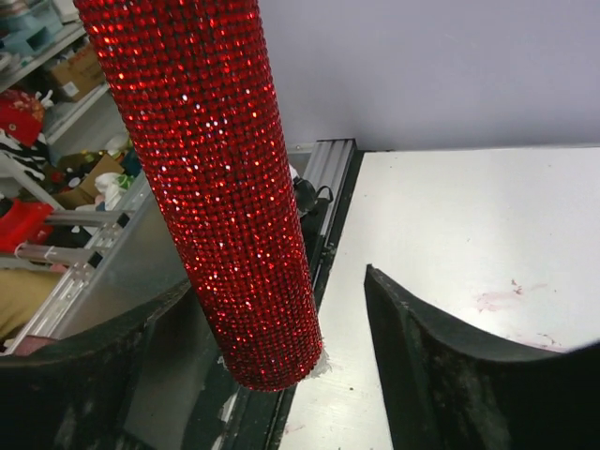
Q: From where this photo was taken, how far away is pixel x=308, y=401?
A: From the lens, pixel x=308, y=401 is about 0.505 meters away.
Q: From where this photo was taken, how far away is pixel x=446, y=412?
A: From the lens, pixel x=446, y=412 is about 0.065 meters away.
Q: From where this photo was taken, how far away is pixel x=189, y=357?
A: From the lens, pixel x=189, y=357 is about 0.118 meters away.
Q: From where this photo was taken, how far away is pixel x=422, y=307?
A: From the lens, pixel x=422, y=307 is about 0.099 meters away.
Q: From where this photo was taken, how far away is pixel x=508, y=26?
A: From the lens, pixel x=508, y=26 is about 0.589 meters away.
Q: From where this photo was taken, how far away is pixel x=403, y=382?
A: From the lens, pixel x=403, y=382 is about 0.092 meters away.
